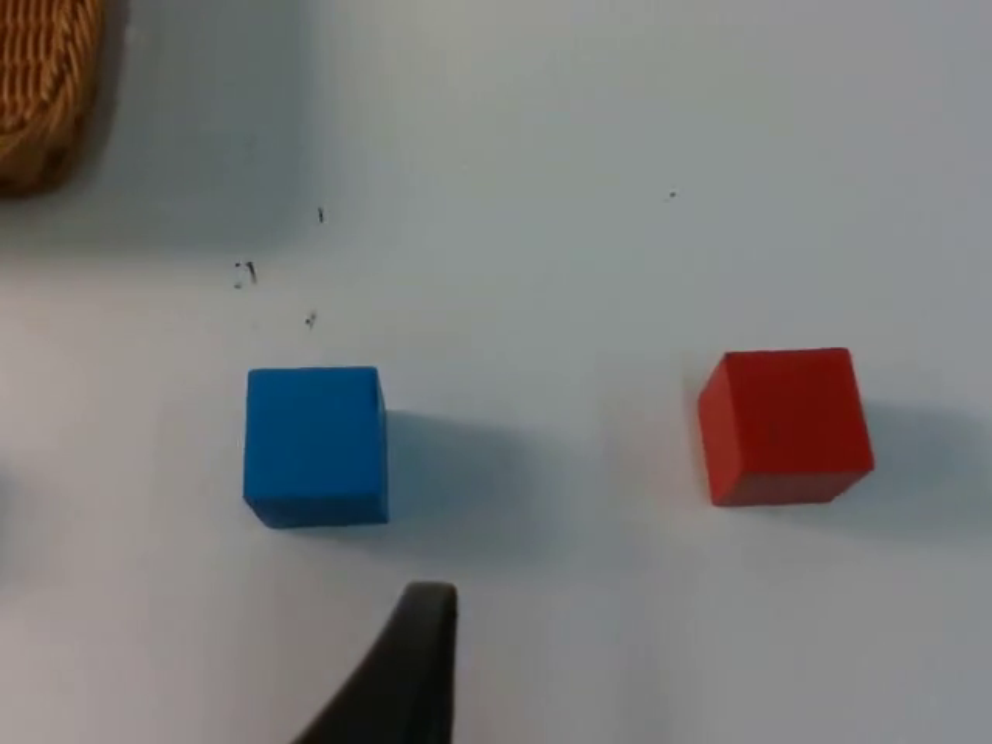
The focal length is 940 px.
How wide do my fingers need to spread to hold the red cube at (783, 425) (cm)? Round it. Approximately 7 centimeters
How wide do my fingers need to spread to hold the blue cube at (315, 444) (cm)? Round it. Approximately 5 centimeters
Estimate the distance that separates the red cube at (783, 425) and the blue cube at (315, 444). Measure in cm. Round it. Approximately 17 centimeters
